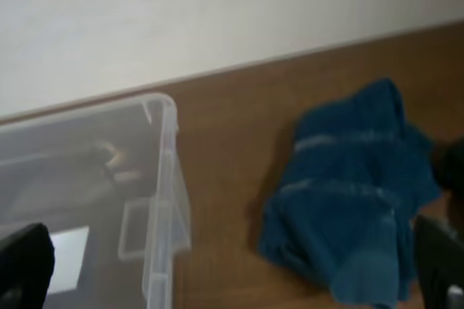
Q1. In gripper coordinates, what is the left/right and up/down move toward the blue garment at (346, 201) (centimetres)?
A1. 11.0 centimetres right; 11.9 centimetres down

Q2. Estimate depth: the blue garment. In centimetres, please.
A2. 29.6 centimetres

